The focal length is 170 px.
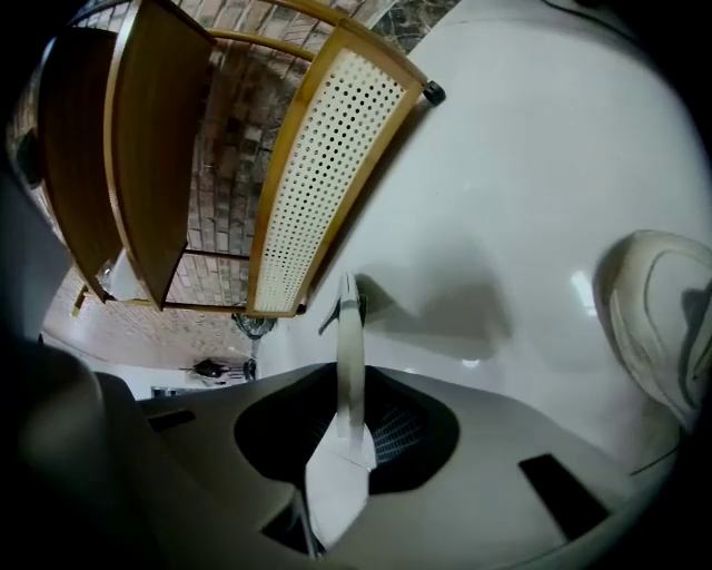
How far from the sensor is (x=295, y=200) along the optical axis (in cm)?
24.1

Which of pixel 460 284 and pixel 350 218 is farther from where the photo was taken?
pixel 350 218

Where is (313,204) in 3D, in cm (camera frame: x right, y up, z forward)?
(-6.4, 12.3, 25.7)

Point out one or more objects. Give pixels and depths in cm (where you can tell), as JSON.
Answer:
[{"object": "wooden shelf", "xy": [323, 157], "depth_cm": 20.6}, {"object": "grey slipper", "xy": [645, 292]}]

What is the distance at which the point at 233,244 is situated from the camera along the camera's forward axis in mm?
642

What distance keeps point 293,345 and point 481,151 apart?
2.562ft

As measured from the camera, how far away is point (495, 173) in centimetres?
12.7

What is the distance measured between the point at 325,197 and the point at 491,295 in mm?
260

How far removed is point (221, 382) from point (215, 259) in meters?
3.187

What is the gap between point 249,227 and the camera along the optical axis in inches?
23.72

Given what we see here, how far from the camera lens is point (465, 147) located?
0.490ft

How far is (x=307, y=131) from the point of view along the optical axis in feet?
0.558

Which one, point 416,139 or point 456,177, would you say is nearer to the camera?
point 456,177

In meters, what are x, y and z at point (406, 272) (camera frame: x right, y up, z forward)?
(0.075, 0.010, 0.226)

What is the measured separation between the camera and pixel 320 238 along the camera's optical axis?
1.034 ft

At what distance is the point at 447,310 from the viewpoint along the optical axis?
0.174 meters

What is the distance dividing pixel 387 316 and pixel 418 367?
0.282 feet

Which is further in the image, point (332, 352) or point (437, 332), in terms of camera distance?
point (332, 352)
